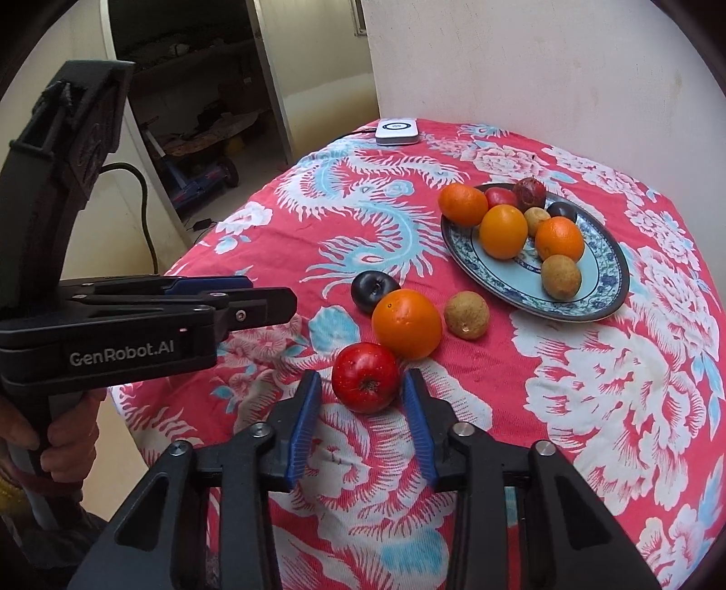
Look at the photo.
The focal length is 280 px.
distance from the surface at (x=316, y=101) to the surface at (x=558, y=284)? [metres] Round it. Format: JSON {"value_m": 1.65}
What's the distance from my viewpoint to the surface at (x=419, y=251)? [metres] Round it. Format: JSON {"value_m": 0.19}
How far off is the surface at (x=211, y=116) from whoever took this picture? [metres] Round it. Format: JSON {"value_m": 2.29}
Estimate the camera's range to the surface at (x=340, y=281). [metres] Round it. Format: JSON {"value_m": 0.18}
